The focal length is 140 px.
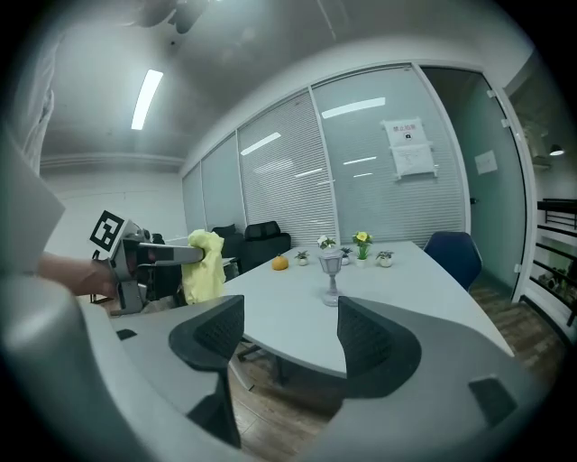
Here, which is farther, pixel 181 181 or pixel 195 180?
pixel 181 181

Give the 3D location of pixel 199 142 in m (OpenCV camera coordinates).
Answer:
(-1.781, -1.793, 2.196)

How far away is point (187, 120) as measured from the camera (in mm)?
1711

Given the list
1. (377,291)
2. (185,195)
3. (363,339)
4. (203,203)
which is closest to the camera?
(363,339)

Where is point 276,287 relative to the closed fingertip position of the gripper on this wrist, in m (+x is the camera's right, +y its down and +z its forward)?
(-0.041, 0.202, 0.469)

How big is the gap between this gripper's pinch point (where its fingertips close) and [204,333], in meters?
0.066

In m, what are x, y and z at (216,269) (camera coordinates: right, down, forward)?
(-0.114, 0.063, 0.201)

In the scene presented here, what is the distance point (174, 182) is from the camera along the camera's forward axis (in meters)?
2.695

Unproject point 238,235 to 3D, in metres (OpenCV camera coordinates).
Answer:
(-0.589, 0.070, 1.586)

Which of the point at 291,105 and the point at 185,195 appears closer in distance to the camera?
the point at 291,105

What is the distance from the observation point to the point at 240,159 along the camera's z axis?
1.654m

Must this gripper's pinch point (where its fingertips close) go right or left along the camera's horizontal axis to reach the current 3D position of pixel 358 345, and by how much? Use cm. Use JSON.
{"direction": "right", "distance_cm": 4.9}

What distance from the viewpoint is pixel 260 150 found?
57.93 inches

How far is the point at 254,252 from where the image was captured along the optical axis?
1279mm

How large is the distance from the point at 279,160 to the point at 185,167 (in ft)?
9.079

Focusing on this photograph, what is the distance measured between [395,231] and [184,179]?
4.013 meters

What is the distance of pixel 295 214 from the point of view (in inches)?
53.30

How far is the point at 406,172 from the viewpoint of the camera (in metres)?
0.798

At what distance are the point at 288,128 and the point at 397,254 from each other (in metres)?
1.506

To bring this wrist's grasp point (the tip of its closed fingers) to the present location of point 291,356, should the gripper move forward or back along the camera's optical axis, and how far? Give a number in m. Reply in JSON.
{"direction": "forward", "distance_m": 0.125}

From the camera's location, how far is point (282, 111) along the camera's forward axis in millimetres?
1253

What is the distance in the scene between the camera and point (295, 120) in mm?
1199

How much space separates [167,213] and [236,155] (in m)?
2.371

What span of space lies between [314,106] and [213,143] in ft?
5.932

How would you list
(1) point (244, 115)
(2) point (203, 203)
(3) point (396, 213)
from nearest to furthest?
1. (3) point (396, 213)
2. (1) point (244, 115)
3. (2) point (203, 203)

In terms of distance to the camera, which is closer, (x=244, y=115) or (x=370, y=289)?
(x=370, y=289)

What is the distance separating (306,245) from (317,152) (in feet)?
2.978
